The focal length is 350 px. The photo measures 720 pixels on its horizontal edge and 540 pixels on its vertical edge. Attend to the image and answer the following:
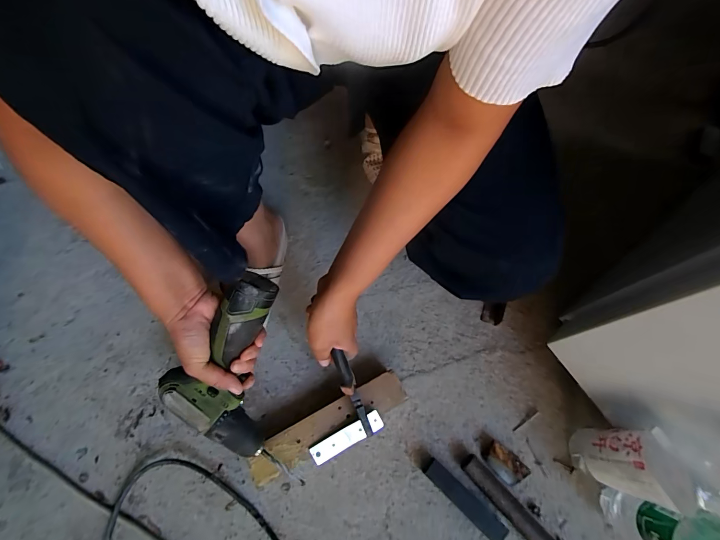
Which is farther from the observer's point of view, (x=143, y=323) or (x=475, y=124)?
(x=143, y=323)

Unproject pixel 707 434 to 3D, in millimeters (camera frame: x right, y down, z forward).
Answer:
(351, 166, 352)

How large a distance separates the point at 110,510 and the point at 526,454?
56.3 cm

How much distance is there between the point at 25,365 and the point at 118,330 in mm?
133

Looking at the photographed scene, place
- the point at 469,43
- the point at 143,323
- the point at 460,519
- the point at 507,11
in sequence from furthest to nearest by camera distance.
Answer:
the point at 143,323 > the point at 460,519 > the point at 469,43 > the point at 507,11

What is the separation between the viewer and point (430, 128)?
1.025 feet

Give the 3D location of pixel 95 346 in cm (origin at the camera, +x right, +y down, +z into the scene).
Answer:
(-40.0, 11.5, 52.7)

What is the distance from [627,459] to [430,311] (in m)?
0.300

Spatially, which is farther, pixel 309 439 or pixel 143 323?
pixel 143 323

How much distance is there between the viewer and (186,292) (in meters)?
0.382

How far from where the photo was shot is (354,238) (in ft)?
1.227

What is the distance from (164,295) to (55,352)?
305 mm

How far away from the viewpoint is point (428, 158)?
317 millimetres

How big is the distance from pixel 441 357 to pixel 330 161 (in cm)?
41.5

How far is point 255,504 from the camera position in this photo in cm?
46.1

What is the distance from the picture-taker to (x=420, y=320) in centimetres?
56.9

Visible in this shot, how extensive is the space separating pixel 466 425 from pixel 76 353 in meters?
0.588

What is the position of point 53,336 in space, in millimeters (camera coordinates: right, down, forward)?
(-467, 102, 531)

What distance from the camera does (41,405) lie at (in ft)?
1.628

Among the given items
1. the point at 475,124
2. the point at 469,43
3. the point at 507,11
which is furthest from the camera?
the point at 475,124

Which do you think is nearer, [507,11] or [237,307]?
[507,11]

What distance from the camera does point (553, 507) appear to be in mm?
473

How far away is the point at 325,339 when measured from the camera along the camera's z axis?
1.298 feet
